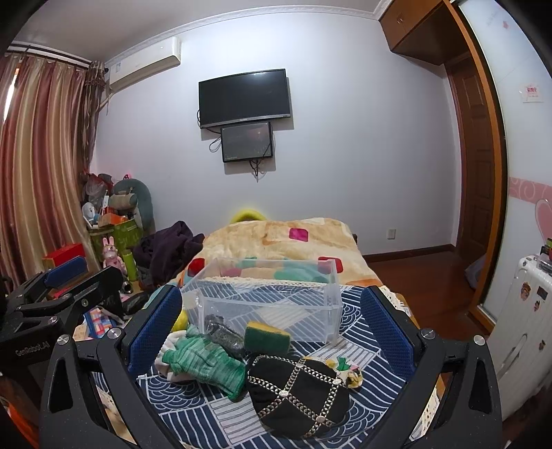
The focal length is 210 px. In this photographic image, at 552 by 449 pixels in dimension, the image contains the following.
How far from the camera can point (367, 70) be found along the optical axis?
133.2 cm

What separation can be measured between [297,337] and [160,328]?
0.255 metres

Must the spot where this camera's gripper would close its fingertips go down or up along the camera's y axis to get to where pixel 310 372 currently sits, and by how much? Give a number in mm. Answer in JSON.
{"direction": "down", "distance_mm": 119}

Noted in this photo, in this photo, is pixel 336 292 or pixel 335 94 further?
pixel 335 94

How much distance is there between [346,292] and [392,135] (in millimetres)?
1685

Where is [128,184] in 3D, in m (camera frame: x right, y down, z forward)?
(-1.285, -0.413, 1.612)

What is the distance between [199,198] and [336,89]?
148.2 centimetres

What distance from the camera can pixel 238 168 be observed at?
64.86 inches

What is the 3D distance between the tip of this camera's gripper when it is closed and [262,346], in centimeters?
17.7

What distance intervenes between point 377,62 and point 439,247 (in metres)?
1.928

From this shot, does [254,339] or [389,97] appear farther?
[389,97]

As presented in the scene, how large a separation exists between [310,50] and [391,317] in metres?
2.023

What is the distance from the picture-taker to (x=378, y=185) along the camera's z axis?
161.5cm

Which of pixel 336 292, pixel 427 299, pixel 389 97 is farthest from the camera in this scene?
pixel 389 97

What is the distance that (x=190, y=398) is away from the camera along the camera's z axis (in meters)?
0.190

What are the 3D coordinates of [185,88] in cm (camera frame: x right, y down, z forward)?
(-73.5, -123.6, 146.6)

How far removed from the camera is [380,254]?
5.843ft

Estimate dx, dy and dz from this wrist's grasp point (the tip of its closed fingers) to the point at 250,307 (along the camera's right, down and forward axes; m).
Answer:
(-0.027, 0.072, 0.156)

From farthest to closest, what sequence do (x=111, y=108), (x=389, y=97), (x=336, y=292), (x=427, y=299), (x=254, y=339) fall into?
(x=111, y=108), (x=389, y=97), (x=427, y=299), (x=336, y=292), (x=254, y=339)

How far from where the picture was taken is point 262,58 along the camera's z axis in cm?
137.2

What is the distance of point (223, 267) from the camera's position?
0.468m

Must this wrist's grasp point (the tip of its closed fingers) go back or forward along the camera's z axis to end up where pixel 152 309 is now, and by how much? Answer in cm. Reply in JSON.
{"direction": "back", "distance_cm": 4.7}

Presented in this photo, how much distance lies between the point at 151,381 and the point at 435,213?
2.333 metres

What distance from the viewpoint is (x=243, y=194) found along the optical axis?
5.595 ft

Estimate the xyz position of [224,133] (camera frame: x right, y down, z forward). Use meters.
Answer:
(-0.349, -0.737, 1.508)

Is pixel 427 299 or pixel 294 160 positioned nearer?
pixel 427 299

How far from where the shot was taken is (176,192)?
5.657 feet
